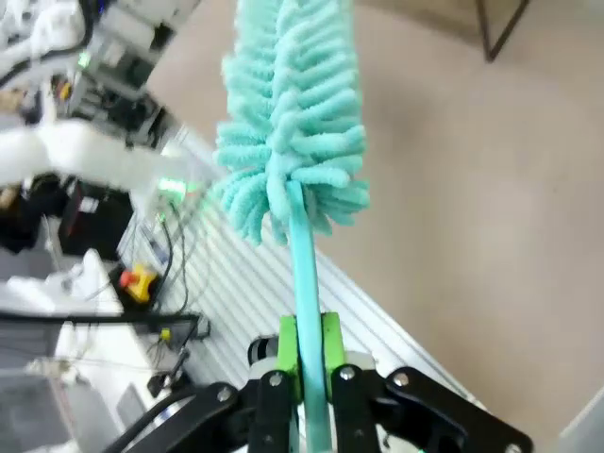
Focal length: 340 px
Distance of the surface at (170, 266) from the lens in cm? A rough figure will do.
=> around 87 centimetres
Would you say the surface at (27, 226) lies more than 300 centimetres from where the camera is?
=> no
what is distance of the surface at (152, 222) to the camera
Give it in cm. A rough figure will do.
=> around 87 centimetres
Depth of the surface at (159, 41) from the viewer in cm? A rough figure will do.
=> around 251 centimetres
Could you figure out which of the surface at (547, 206) and the surface at (477, 62) is farther away?
=> the surface at (477, 62)
What's the depth to the surface at (338, 366) in cm? A rough figure will do.
=> around 11 centimetres
